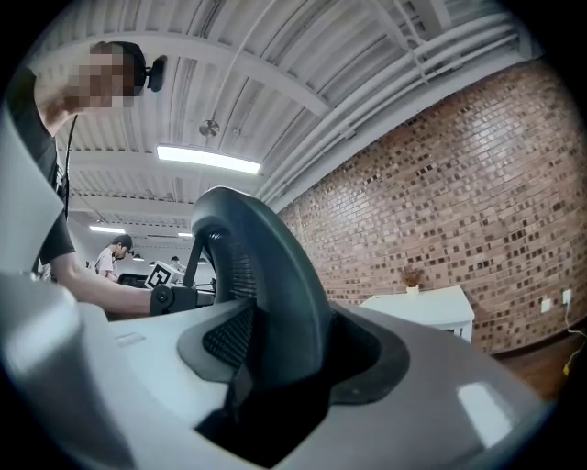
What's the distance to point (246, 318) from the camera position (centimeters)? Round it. It's about 8 centimeters away.
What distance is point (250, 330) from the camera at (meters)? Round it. 0.09 meters.
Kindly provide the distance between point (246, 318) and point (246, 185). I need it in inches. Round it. Close to 129 inches.
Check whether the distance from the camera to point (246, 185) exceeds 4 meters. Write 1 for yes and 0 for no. 0
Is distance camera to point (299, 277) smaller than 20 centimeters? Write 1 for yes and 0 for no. 1
